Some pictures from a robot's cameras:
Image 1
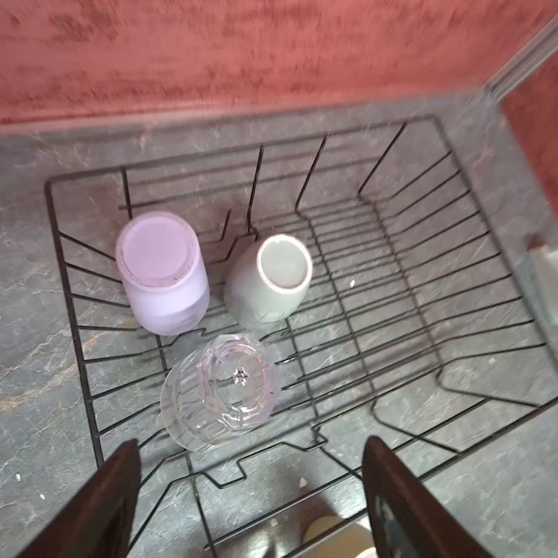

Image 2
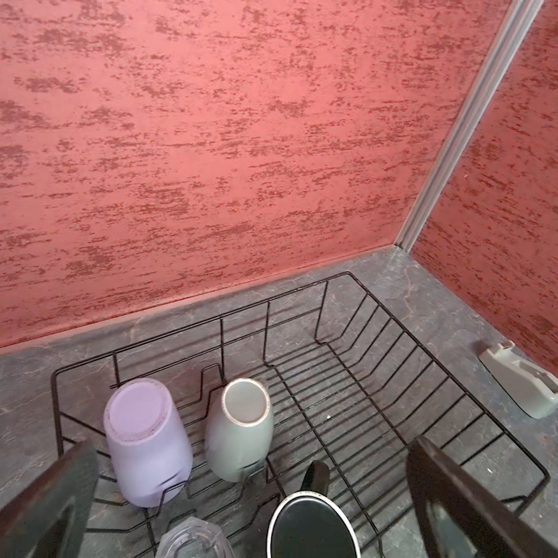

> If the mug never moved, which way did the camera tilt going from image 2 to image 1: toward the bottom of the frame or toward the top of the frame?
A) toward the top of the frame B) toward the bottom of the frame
B) toward the bottom of the frame
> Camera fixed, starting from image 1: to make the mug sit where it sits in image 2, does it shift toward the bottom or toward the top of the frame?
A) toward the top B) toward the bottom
B) toward the bottom
